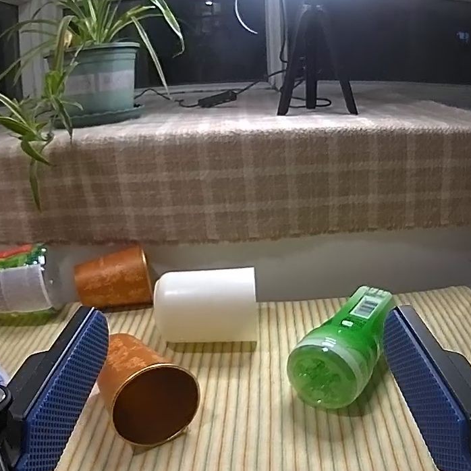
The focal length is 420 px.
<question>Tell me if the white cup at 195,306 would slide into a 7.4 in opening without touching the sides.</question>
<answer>yep</answer>
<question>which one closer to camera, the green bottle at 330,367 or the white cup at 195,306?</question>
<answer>green bottle</answer>
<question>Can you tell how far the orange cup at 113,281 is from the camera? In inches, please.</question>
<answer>17.0</answer>
